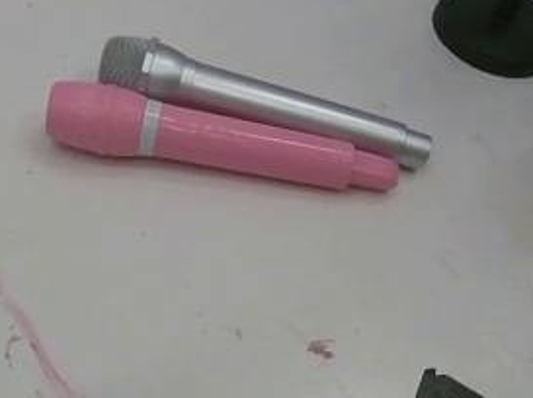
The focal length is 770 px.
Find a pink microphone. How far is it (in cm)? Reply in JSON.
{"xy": [94, 118], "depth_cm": 47.7}
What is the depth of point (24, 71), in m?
0.541
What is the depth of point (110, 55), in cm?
50.4
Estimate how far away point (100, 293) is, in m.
0.451
